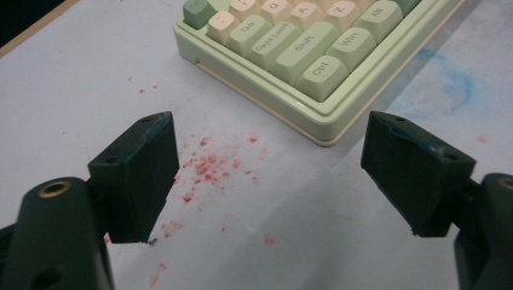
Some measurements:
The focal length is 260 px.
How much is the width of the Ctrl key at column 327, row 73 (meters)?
0.016 m
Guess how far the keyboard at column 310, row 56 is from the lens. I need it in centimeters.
13.6 cm
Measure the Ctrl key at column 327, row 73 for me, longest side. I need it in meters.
0.023 m
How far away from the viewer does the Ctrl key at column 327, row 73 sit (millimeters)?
127 mm
